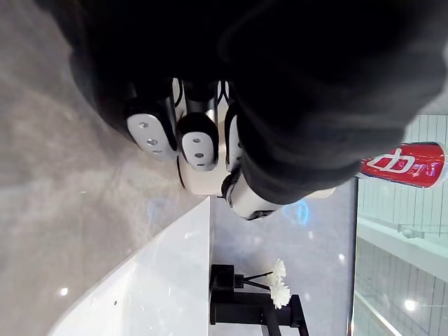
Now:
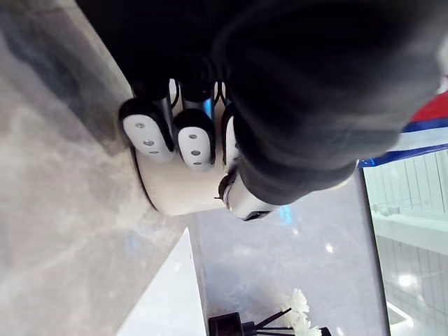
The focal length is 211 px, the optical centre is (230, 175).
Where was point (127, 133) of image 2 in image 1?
on the gripper
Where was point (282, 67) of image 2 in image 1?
on the gripper
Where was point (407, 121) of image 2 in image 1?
on the gripper
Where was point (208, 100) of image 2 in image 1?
on the gripper
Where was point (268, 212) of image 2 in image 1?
on the gripper
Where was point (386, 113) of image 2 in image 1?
on the gripper
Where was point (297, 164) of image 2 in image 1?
on the gripper
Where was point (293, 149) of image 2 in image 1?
on the gripper
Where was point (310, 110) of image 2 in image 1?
on the gripper
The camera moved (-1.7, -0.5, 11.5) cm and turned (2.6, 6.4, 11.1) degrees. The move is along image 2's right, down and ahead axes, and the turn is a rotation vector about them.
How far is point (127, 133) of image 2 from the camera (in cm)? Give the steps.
Match in image 1: it moves with the camera, so can't triangulate
Depth by eye ≈ 10.4 cm
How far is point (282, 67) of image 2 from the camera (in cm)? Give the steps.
Match in image 1: it moves with the camera, so can't triangulate
Depth by eye ≈ 4.6 cm
